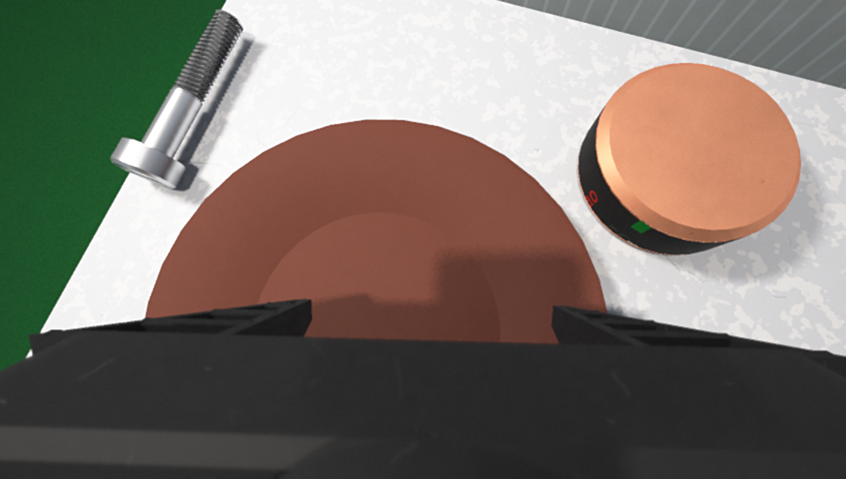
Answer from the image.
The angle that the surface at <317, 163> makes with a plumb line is 73 degrees.
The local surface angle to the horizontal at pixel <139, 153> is 20 degrees.
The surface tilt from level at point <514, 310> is 21 degrees.
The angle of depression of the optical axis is 76 degrees.
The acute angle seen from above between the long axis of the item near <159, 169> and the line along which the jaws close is 71 degrees.
